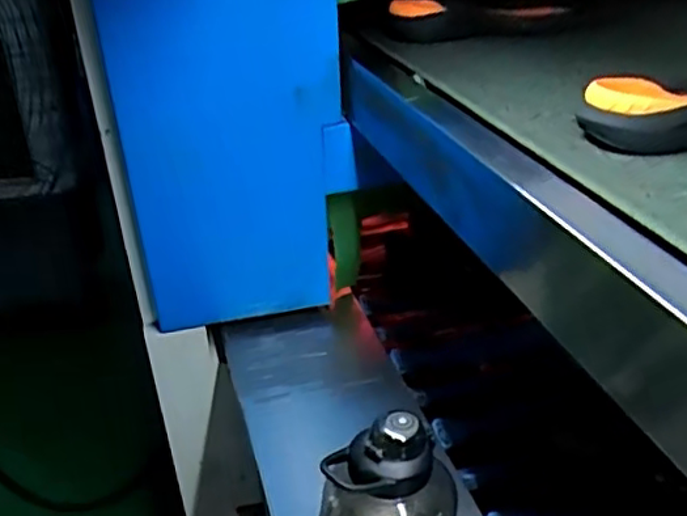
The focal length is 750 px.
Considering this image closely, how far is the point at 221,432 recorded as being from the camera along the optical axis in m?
1.29

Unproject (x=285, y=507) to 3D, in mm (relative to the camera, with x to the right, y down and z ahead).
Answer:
(-69, 296, 852)

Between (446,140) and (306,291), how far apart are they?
81.8 cm

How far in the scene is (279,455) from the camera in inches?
36.77

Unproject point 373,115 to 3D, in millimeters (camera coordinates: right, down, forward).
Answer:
(35, -170, 949)

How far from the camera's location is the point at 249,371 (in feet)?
3.62

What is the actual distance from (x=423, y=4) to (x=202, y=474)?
2.842ft

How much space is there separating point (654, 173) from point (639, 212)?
0.07 meters

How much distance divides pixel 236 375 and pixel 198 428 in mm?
242

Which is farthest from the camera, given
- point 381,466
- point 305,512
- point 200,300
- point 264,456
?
point 200,300

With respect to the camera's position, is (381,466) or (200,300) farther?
(200,300)

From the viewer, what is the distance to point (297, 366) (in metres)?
1.11

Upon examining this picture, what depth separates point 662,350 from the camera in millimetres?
730

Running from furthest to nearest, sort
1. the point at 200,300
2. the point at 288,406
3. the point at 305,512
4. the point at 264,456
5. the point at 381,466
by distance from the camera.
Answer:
the point at 200,300 → the point at 288,406 → the point at 264,456 → the point at 305,512 → the point at 381,466

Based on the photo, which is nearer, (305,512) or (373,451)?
(373,451)

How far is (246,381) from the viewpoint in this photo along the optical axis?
3.554 ft

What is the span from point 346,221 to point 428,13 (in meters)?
0.33

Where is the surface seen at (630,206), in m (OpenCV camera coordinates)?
(0.214, -0.036, 0.577)

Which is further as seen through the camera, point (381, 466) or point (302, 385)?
point (302, 385)

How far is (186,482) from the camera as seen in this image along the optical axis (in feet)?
4.39

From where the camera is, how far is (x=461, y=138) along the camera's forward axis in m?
0.71

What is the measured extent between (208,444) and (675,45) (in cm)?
93.3

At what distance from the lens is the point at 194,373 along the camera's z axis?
1213 mm
